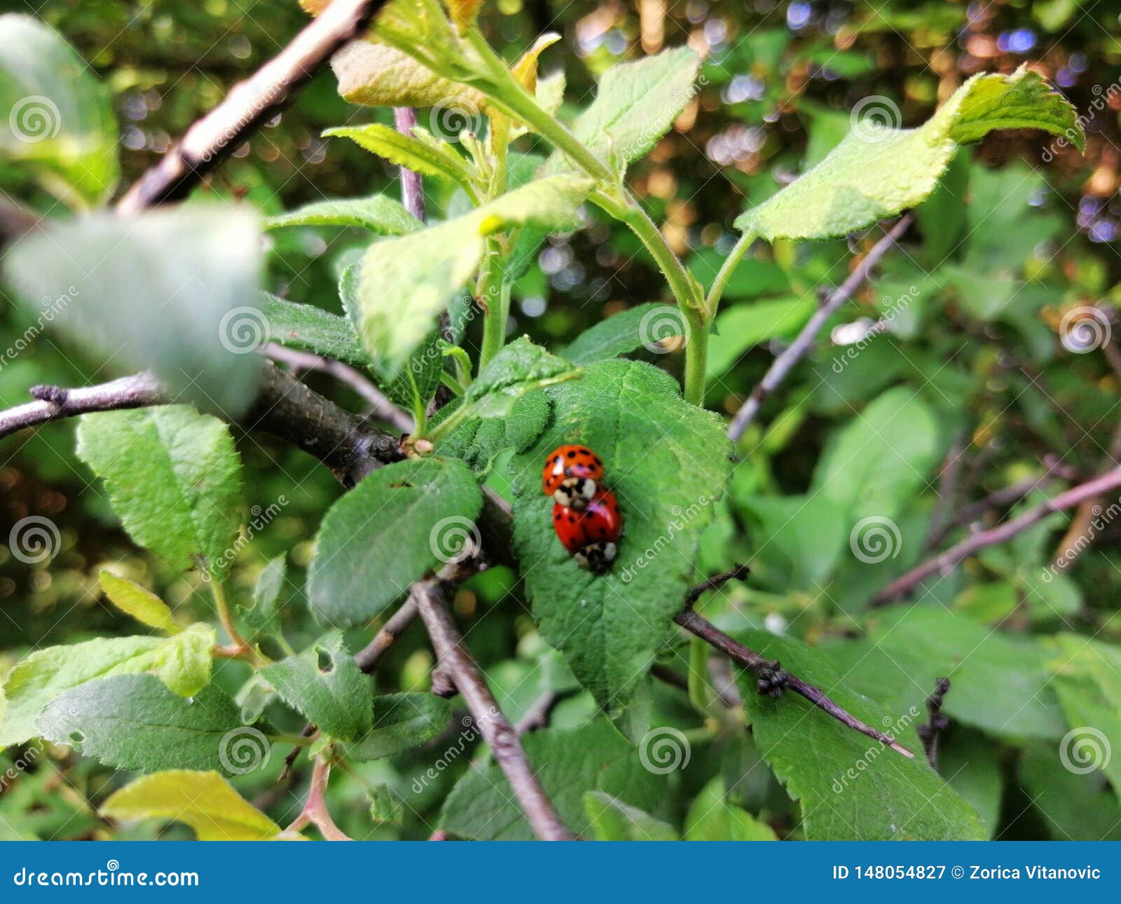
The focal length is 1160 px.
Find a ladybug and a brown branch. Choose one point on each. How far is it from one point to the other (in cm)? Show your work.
Ladybug: pixel (590, 530), depth ≈ 8.7 cm
Brown branch: pixel (485, 711), depth ≈ 8.6 cm
Offset in the image plane ≈ 1.6 cm
Depth offset = 8.7 - 8.6 = 0.1 cm
Total distance = sqrt(offset in the image plane^2 + depth offset^2) = sqrt(1.6^2 + 0.1^2) = 1.6 cm
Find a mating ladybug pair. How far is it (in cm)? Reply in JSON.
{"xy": [582, 506], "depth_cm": 8.6}
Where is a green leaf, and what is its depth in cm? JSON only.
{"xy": [653, 508], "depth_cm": 8.9}
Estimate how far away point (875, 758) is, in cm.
10.3
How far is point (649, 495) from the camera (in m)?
0.09
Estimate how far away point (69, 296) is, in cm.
6.2
